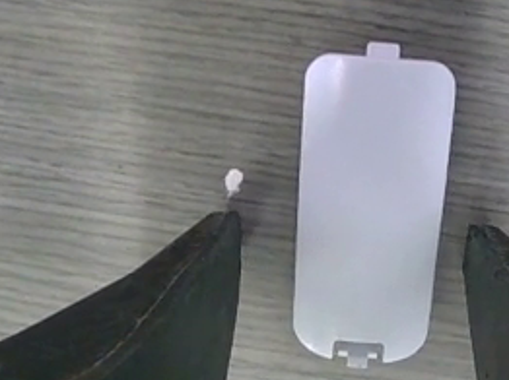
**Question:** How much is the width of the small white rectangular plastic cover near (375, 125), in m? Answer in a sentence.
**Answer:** Side to side, the width of the small white rectangular plastic cover near (375, 125) is about 0.027 m.

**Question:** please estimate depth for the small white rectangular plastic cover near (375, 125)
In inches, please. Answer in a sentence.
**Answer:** The estimated depth of the small white rectangular plastic cover near (375, 125) from the camera is 5.5 in.

